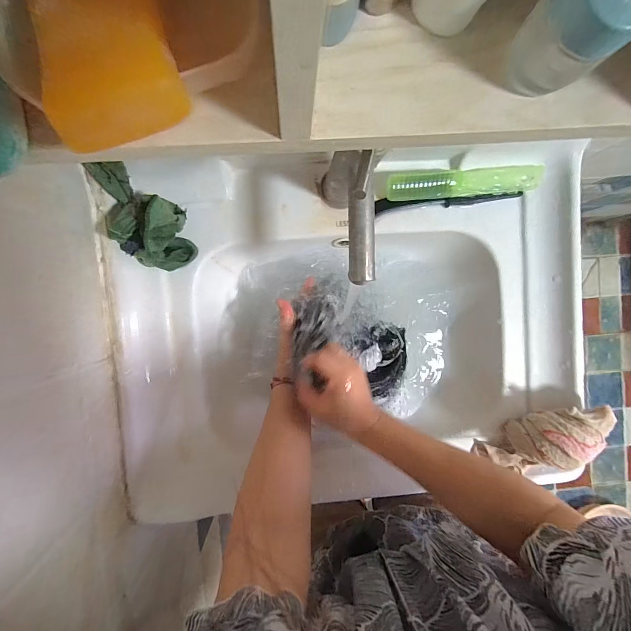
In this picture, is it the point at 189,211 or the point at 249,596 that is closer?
the point at 249,596

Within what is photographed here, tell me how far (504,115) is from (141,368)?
1.443ft

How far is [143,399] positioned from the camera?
0.42 metres

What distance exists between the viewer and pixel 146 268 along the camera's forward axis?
42.5 cm

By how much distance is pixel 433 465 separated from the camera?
14.94 inches

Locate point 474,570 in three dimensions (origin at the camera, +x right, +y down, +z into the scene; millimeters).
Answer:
(130, 209, 274)

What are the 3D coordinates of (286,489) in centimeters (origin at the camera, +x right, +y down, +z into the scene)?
(-3.2, 19.0, 36.7)

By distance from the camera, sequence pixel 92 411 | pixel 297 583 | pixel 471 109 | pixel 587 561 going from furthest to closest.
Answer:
1. pixel 92 411
2. pixel 297 583
3. pixel 587 561
4. pixel 471 109

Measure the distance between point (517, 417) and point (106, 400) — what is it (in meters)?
0.54

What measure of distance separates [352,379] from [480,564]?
199 mm

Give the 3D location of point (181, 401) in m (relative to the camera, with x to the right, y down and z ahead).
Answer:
(-0.178, 0.114, 0.444)

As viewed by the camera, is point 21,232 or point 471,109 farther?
point 21,232

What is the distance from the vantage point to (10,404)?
266 millimetres

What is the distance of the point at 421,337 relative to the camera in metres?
0.54

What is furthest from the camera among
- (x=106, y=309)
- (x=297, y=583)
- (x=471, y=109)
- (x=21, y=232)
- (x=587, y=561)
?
(x=106, y=309)

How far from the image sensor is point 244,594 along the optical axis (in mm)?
262

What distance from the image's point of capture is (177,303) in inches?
17.56

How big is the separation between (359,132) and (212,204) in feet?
0.97

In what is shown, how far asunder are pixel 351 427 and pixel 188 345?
239mm

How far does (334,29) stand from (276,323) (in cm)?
33.9

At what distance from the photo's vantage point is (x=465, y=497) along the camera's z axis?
1.191 feet

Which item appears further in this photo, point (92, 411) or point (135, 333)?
point (135, 333)

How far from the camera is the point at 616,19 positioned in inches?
5.62
